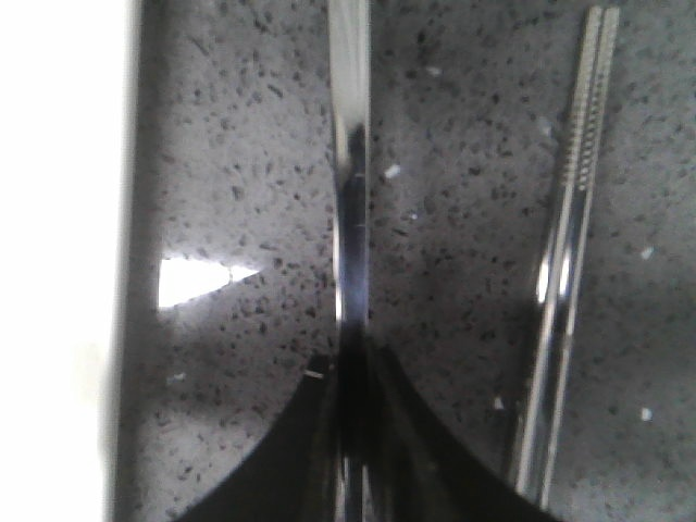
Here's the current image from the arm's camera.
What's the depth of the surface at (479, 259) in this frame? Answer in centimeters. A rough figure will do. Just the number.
13

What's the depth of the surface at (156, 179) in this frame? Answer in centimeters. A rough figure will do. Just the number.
12

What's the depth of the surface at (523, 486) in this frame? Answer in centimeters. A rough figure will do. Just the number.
14

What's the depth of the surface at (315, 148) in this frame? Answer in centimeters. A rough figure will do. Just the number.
13

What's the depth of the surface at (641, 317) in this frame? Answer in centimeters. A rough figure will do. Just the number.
14

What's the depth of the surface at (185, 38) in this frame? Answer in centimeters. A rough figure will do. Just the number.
12

